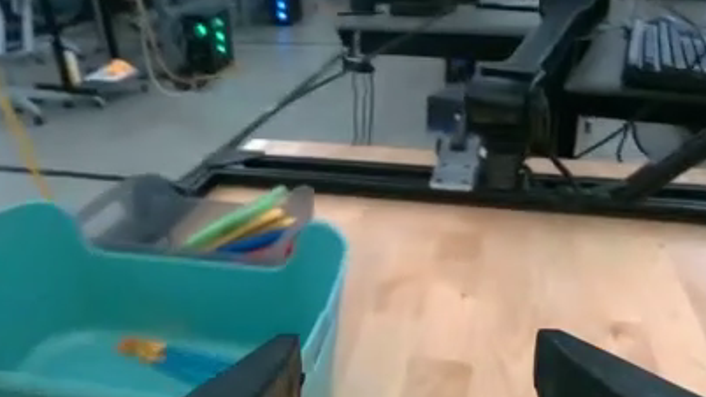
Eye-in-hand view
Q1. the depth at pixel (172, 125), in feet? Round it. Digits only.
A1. 12

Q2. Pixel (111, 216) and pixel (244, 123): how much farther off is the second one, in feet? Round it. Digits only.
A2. 10

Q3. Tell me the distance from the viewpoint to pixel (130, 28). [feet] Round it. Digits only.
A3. 15

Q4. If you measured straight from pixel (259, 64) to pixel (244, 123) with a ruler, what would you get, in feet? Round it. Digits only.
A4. 5

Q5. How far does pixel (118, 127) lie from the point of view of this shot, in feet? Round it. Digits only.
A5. 12

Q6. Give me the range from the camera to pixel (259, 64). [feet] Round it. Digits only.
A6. 16

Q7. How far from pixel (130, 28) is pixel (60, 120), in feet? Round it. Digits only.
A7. 3

